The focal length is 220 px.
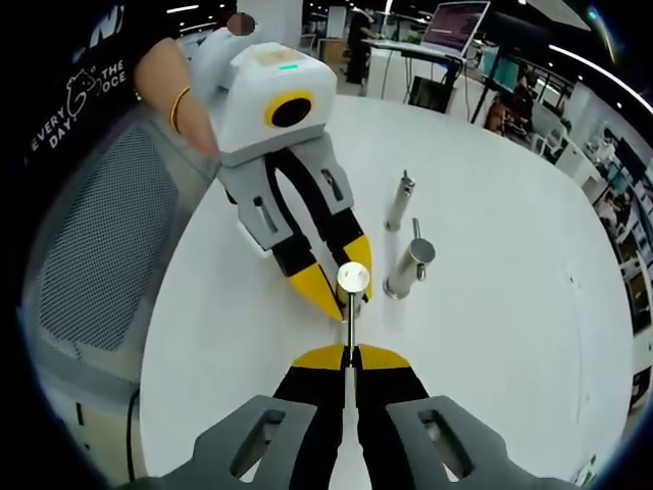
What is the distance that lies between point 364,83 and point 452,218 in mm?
3137

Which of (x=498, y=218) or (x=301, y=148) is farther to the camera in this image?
(x=498, y=218)

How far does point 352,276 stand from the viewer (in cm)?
12.4

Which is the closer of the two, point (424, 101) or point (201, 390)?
point (201, 390)

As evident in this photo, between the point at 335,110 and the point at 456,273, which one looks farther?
the point at 335,110

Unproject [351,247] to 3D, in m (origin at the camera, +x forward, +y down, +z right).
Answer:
(0.149, -0.001, 0.008)

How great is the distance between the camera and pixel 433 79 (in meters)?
1.355

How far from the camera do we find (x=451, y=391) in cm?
14.0

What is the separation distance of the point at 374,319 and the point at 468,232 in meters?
0.164

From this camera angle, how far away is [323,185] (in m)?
0.145

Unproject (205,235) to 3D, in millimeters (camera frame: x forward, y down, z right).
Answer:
(208, -16, -150)

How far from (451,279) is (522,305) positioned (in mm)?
112

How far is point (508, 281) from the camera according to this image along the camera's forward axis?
0.201 meters

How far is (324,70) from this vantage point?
80 millimetres

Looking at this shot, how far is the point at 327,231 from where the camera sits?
5.88 inches

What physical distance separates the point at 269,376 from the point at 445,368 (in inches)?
5.81

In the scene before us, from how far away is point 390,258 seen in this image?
0.208 m
